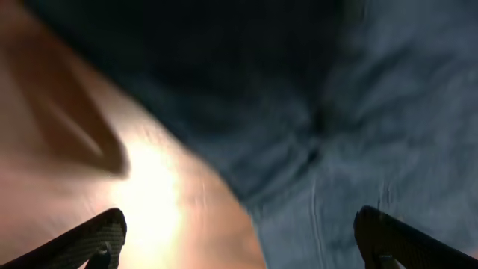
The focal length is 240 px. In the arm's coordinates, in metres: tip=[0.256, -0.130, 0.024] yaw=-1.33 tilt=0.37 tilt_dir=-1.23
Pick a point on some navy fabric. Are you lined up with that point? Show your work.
Navy fabric: pixel (358, 112)
Spot straight below the gripper: (213, 172)
Gap right in the image ~ 0.089 m
Gap up in the image ~ 0.023 m
Image right, in the arm's axes = (cos(yaw), sin(yaw)) = (cos(-1.33), sin(-1.33)) = (0.238, -0.971)
Image up, in the arm's axes = (-sin(yaw), cos(yaw)) = (0.971, 0.238)
Move = gap right * image right + gap up * image up = 0.089 * (0.238, -0.971) + 0.023 * (0.971, 0.238) = (0.044, -0.081) m
New position = tip + move = (0.256, -0.130) + (0.044, -0.081) = (0.300, -0.211) m
Length of the move = sqrt(0.044**2 + (-0.081)**2) = 0.092 m
Lined up (within 0.02 m)? 0.092 >= 0.02, so no
